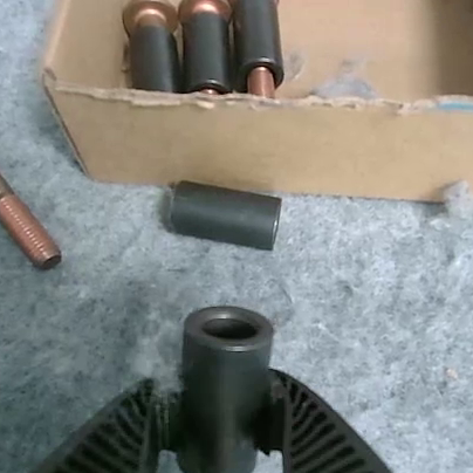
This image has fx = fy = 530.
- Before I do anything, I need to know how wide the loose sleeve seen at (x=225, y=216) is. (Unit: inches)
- 0.7 inches
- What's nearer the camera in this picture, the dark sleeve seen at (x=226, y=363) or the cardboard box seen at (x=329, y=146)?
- the dark sleeve
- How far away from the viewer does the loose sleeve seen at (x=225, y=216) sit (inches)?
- 6.5 inches
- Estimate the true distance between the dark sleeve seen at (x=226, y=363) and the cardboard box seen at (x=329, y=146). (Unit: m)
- 0.084 metres
